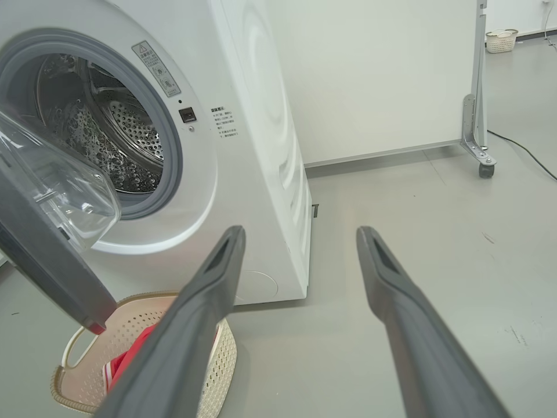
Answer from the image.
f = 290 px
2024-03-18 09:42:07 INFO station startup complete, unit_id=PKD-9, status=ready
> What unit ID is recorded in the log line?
PKD-9
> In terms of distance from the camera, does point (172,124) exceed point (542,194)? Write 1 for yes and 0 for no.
0
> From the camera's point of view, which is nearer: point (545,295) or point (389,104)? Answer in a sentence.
Checking point (545,295) against point (389,104), the one with less depth is point (545,295).
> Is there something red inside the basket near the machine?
Yes, there is a red cloth item in the basket.
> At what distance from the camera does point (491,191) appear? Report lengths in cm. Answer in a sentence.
Point (491,191) is at a depth of 85.2 centimeters.
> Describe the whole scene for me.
A white front-loading washing machine stands on a grey floor with its door open, and a woven-look basket holding something red sits in front of it. A pale panel on a wheeled stand is behind it, with another basket in the far background. Two grey gripper fingers reach in from the bottom of the view.
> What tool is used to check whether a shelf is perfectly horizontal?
A spirit level
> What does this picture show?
It shows a robot gripper in front of an open white washing machine with a laundry basket beside it.
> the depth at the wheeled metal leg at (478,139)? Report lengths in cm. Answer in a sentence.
From the viewpoint of this photo, the wheeled metal leg at (478,139) is 102.1 centimeters away.
